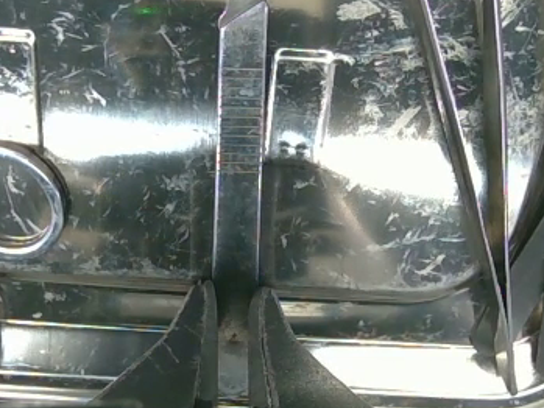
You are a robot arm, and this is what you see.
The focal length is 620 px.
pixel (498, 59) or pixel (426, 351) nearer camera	pixel (498, 59)
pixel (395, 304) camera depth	15.0 cm
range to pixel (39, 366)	15.2 cm
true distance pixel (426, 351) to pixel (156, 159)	8.3 cm
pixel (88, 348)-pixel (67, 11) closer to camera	pixel (67, 11)
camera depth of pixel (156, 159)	13.2 cm
